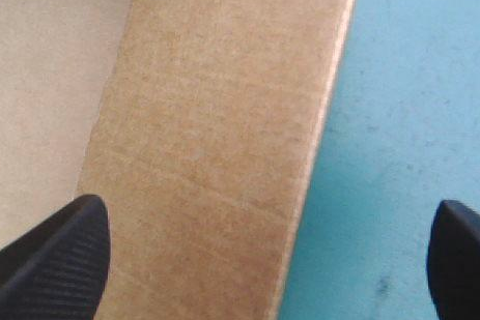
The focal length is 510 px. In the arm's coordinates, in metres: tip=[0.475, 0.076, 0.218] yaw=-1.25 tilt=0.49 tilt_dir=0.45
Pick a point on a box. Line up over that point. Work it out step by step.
Box: pixel (156, 79)
Going straight down, the gripper lands at: (274, 222)
Error right in the image ≈ -0.046 m
Error up in the image ≈ 0.047 m
Image right, in the arm's axes = (cos(yaw), sin(yaw)) = (cos(-1.25), sin(-1.25)) = (0.315, -0.949)
Image up, in the arm's axes = (-sin(yaw), cos(yaw)) = (0.949, 0.315)
Move = error right · image right + error up · image up = -0.046 · (0.315, -0.949) + 0.047 · (0.949, 0.315) = (0.030, 0.058) m
New position = tip + move = (0.475, 0.076) + (0.030, 0.058) = (0.505, 0.134) m
Length of the move = √(0.030² + 0.058²) = 0.065 m
Lined up before moving (within 0.02 m)? 0.065 ≥ 0.02, so no
